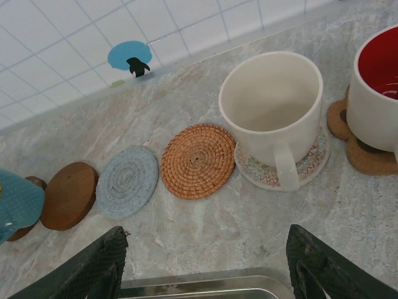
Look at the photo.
- Gripper-to-red-lined cup at column 375, row 93 alignment offset, please. Roughly is fine.
- Right 0.13 metres, then up 0.03 metres.
- Compute the distance from the fingertips to the round wooden coaster at column 68, row 195. Roughly is fine.
- About 0.35 metres.
- The cream cup at column 274, row 106 is the target. How far do I shift sideways and vertically to align? Roughly is fine.
- Right 0.07 metres, then up 0.00 metres.
- How far is the blue-grey coaster at column 127, row 181 displaced sideways from the gripper fingers? Roughly is fine.
- Left 0.11 metres.
- Would moving the gripper 0.1 metres in its pointing direction leave it still before the blue-grey coaster at column 127, row 181? Answer yes or no.
- Yes.
- Is the orange woven coaster at column 198, row 160 left or right of the gripper, and by how much? Roughly is fine.
- Left 0.01 metres.
